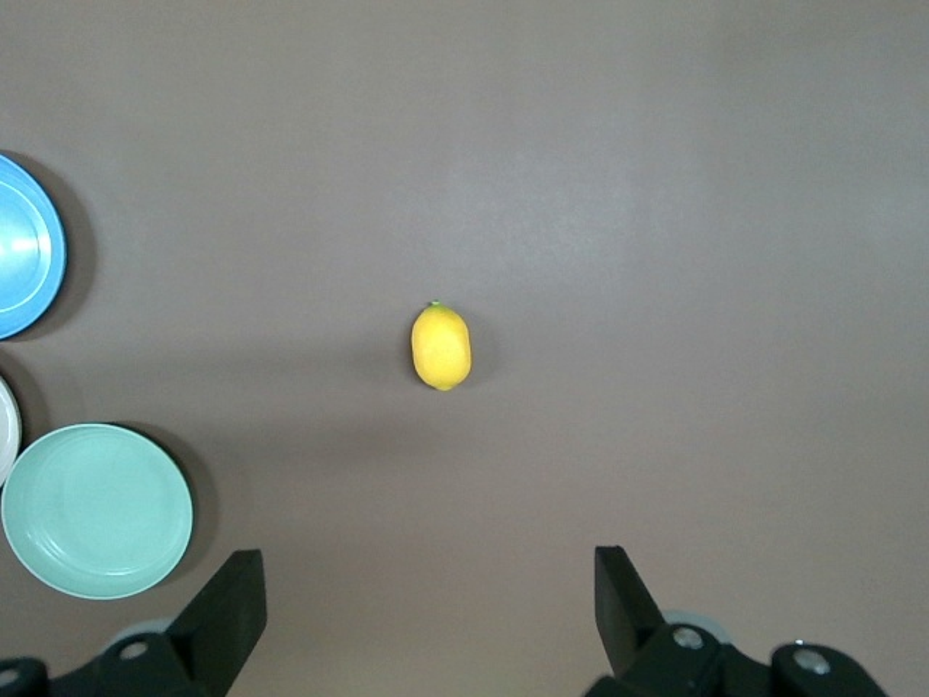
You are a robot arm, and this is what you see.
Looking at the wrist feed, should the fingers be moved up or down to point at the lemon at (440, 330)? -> up
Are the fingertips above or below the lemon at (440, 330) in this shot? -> below
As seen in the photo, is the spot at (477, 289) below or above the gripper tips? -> above
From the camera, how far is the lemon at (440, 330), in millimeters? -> 559
